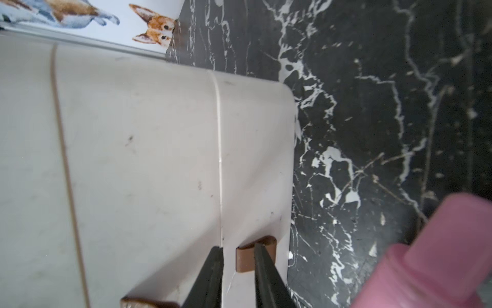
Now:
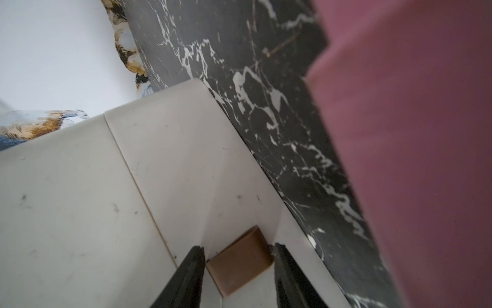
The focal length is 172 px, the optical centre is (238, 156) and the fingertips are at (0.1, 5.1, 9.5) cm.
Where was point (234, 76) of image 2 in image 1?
[332, 148]
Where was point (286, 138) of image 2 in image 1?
[335, 214]
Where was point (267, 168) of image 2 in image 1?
[296, 203]
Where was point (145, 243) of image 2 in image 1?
[208, 222]
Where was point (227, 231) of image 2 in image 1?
[255, 232]
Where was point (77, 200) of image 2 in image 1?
[172, 164]
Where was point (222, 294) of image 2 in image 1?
[237, 269]
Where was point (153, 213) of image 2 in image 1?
[221, 201]
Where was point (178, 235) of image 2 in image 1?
[230, 225]
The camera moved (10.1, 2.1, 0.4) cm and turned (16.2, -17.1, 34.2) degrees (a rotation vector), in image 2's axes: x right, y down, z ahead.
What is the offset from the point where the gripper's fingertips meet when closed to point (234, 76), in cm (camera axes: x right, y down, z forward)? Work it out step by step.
In image 1: (332, 148)
Lens distortion: small
With the camera's turn undone = (332, 148) rotated by (-16.2, 17.1, -34.2) degrees = (396, 118)
Shift in x = 396 - 234 = 162 px
Pixels from centre = 396 - 238 = 158 px
Depth = (focal length * move right - pixels from centre * move ahead) / shift = (172 * 10.1 - 158 * 0.4) / 162 = (1737.2 - 63.2) / 162 = 1674 / 162 = 10.3 cm
Right of the camera ~ -0.2 cm
Down from the camera ~ -4.5 cm
Offset = (right, down, depth) - fingertips = (-0.2, -4.5, 10.3) - (0.1, 5.1, 9.5) = (-0.3, -9.6, 0.8) cm
Between the fingers? no
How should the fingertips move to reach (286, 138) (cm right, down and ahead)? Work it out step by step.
In image 1: (335, 214)
Lens distortion: small
With the camera's turn undone = (335, 214) rotated by (-16.2, 17.1, -34.2) degrees = (478, 183)
Shift in x = 478 - 286 = 192 px
Pixels from centre = 478 - 238 = 240 px
Depth = (focal length * move right - pixels from centre * move ahead) / shift = (172 * 10.1 - 240 * 0.4) / 192 = (1737.2 - 96) / 192 = 1641.2 / 192 = 8.5 cm
Right of the camera = (x - centre x) * depth / focal length = (286 - 238) * 8.5 / 172 = 2.4 cm
Down from the camera = (y - centre y) * depth / focal length = (138 - 156) * 8.5 / 172 = -0.9 cm
Offset = (right, down, depth) - fingertips = (2.4, -0.9, 8.5) - (0.1, 5.1, 9.5) = (2.3, -6.0, -1.0) cm
Between the fingers? no
